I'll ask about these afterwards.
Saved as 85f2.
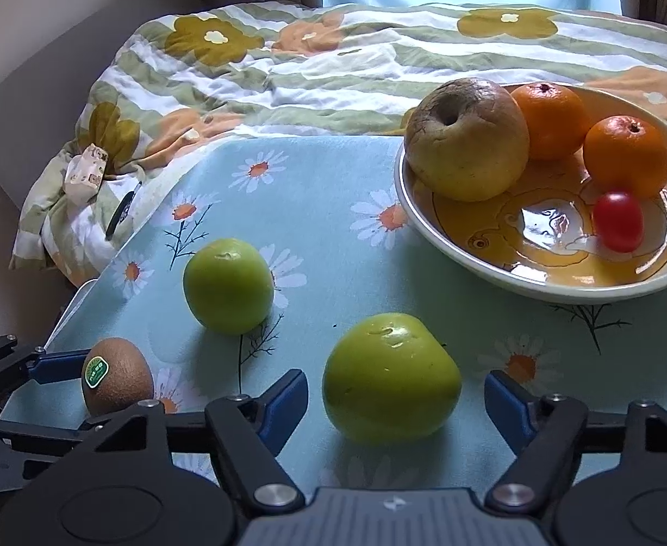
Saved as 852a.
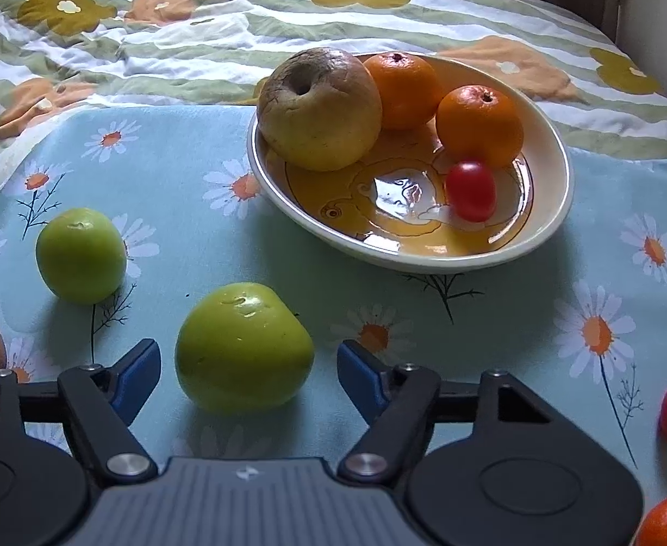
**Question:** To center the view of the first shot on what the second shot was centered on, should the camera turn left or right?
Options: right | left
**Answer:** right

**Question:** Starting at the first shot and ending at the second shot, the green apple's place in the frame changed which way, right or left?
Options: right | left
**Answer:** left

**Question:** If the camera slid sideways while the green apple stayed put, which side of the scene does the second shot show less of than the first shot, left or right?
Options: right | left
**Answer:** left

